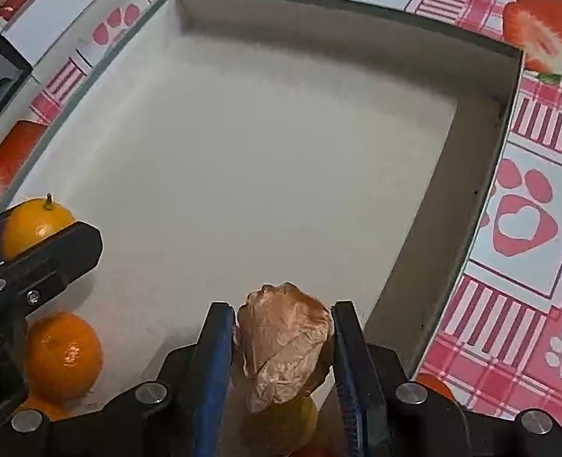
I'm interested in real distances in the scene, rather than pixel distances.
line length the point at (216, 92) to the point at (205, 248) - 9 cm
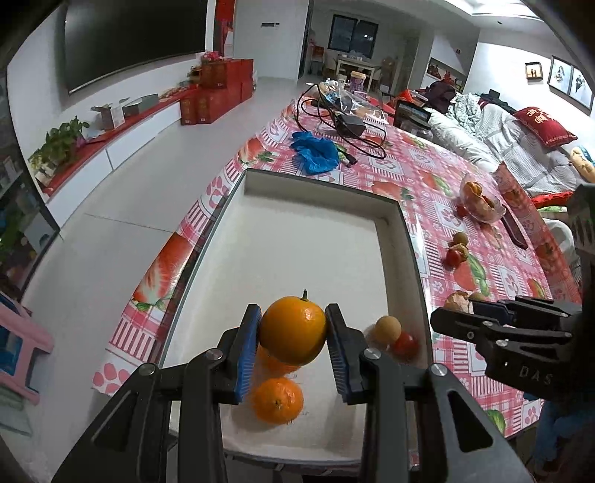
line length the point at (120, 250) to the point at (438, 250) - 116 cm
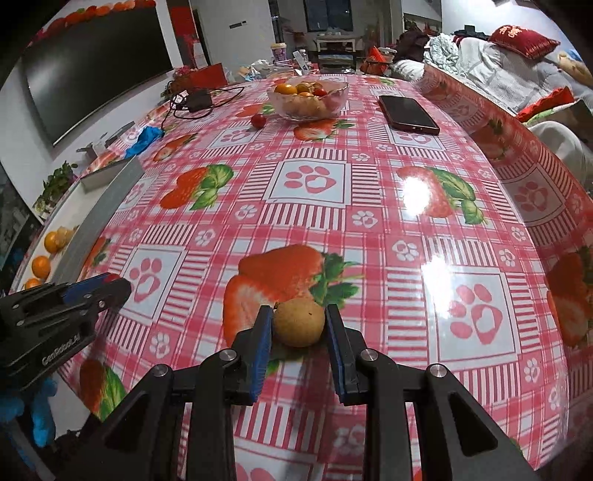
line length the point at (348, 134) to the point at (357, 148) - 4 cm
